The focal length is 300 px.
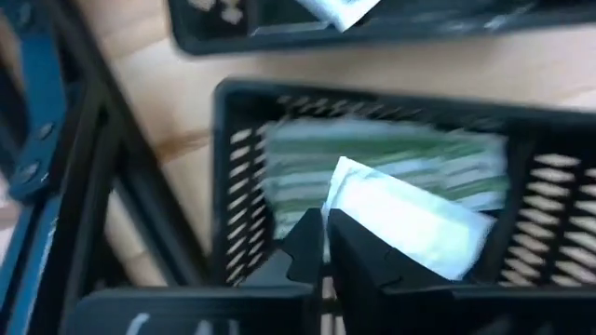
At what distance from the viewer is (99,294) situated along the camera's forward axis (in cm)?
3.4

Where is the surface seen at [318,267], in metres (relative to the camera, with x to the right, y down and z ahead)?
(0.004, 0.020, 0.063)

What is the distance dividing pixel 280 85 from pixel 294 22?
0.057m

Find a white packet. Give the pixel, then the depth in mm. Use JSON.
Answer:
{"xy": [399, 219], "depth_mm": 127}

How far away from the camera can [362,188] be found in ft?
0.411

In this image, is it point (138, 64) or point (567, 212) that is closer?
point (567, 212)

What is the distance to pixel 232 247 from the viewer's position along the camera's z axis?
13.0 cm

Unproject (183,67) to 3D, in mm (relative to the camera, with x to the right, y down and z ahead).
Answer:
(-59, -52, 153)

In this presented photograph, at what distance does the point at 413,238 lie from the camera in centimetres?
12.8

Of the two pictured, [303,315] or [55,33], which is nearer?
[303,315]

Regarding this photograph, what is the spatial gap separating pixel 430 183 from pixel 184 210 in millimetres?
133

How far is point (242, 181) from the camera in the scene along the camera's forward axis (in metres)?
0.129

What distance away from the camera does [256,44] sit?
0.099 metres

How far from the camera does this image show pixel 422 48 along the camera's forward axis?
0.464 ft

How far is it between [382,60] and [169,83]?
0.354ft

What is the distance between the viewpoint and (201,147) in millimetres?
163

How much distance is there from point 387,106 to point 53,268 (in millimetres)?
126

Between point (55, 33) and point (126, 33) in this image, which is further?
point (126, 33)
